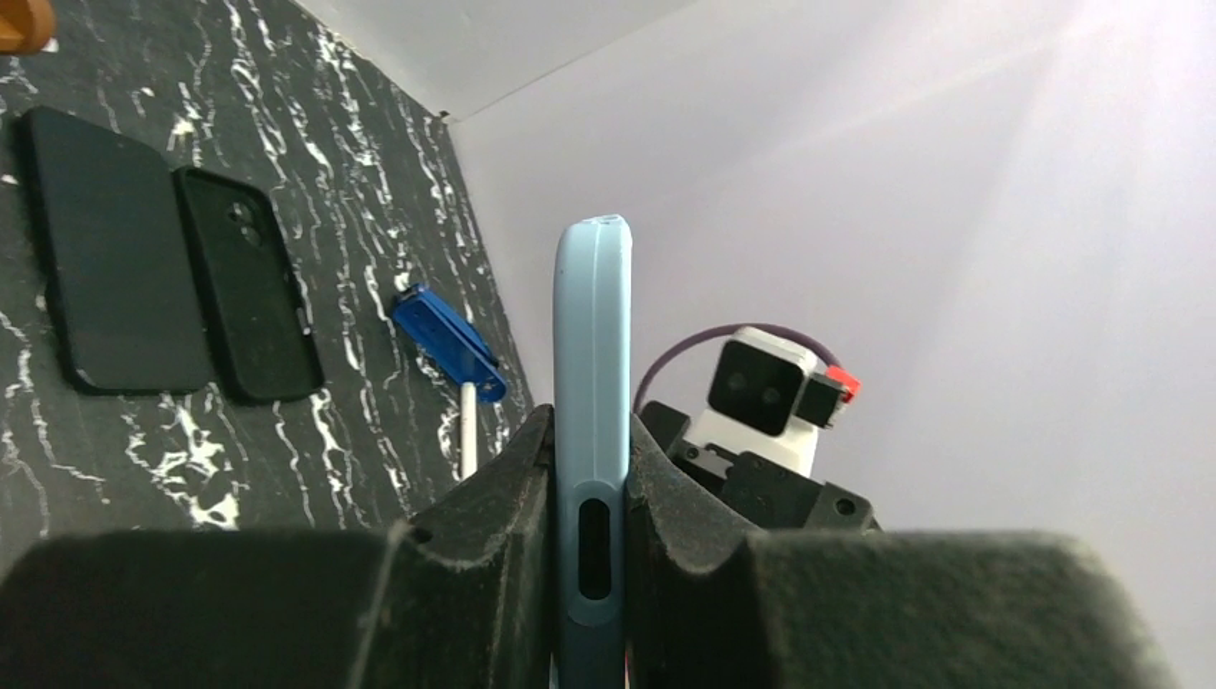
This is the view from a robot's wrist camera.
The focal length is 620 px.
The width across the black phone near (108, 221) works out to 7 centimeters.
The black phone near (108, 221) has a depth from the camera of 31 centimeters.
